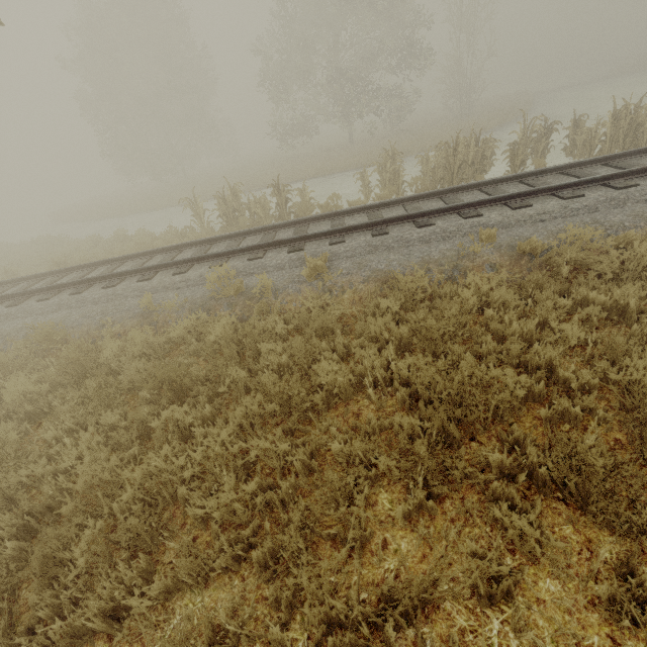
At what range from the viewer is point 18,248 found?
19.2 meters

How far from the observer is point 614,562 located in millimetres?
2418

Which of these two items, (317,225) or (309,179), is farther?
(309,179)

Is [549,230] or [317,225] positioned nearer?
[549,230]

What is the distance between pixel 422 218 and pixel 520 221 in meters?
1.95

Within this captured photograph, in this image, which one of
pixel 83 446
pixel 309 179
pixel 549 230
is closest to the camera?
pixel 83 446

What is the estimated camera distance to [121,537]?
3.07 metres

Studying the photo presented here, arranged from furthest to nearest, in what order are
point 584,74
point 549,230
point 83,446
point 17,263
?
1. point 584,74
2. point 17,263
3. point 549,230
4. point 83,446

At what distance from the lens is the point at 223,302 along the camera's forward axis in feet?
21.7

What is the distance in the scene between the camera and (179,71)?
88.5 feet

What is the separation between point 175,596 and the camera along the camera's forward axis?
2.84m

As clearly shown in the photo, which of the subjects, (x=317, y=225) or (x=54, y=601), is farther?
(x=317, y=225)

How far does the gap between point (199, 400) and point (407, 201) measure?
7308 millimetres

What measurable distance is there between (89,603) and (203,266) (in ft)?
22.2

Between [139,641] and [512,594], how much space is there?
293cm

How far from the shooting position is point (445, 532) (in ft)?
8.91

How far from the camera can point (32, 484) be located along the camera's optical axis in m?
4.00

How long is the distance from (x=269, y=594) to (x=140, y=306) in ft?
19.2

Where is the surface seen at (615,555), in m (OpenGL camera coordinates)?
(2.21, -1.76, -2.45)

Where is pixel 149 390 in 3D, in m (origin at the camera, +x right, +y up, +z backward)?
(-2.48, -0.96, -4.61)

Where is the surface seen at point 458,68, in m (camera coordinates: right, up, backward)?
(10.42, 19.70, -24.97)

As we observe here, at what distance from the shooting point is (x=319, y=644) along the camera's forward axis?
234cm
